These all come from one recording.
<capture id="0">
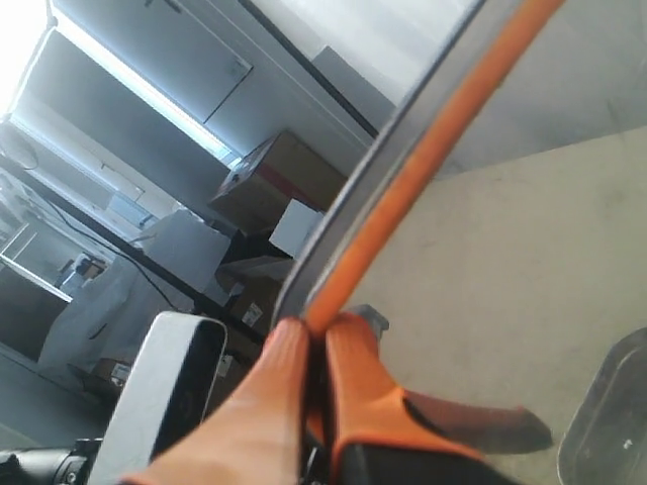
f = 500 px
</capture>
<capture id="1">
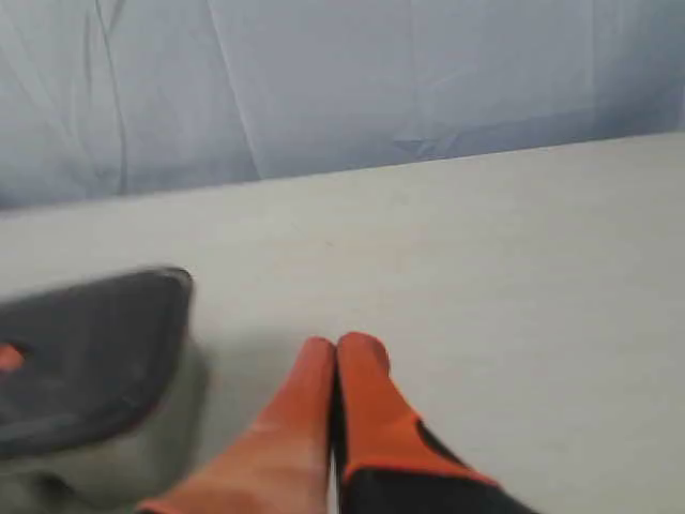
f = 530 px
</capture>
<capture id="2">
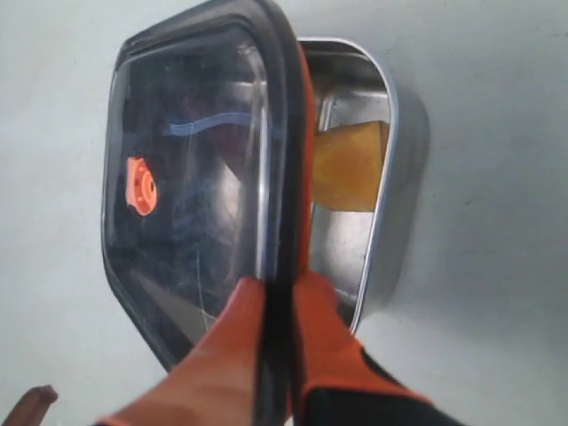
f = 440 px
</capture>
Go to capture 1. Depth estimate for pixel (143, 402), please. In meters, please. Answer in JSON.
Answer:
{"answer_m": 0.30}
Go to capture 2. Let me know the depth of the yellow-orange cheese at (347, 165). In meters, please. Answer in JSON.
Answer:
{"answer_m": 0.22}
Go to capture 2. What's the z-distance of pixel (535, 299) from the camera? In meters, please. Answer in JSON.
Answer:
{"answer_m": 0.19}
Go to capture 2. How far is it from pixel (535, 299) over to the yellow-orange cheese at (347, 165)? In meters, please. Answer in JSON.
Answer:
{"answer_m": 0.10}
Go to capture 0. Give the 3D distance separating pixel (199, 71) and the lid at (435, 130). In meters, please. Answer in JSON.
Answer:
{"answer_m": 2.15}
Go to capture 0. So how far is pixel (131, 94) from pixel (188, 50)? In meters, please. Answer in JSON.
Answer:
{"answer_m": 0.68}
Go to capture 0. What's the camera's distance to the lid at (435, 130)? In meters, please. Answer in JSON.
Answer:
{"answer_m": 0.11}
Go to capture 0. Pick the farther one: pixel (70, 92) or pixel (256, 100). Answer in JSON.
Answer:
{"answer": "pixel (70, 92)"}
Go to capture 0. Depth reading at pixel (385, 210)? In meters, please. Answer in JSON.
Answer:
{"answer_m": 0.11}
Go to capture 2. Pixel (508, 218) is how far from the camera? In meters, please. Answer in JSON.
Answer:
{"answer_m": 0.20}
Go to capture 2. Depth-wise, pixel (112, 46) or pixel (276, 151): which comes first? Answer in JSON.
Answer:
{"answer": "pixel (276, 151)"}
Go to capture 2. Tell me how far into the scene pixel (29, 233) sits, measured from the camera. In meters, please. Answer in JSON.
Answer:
{"answer_m": 0.59}
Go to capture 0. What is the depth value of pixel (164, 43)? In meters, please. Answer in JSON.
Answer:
{"answer_m": 2.07}
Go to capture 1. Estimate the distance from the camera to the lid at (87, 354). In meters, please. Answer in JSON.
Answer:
{"answer_m": 0.33}
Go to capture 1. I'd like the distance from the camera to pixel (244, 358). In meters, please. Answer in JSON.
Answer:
{"answer_m": 0.41}
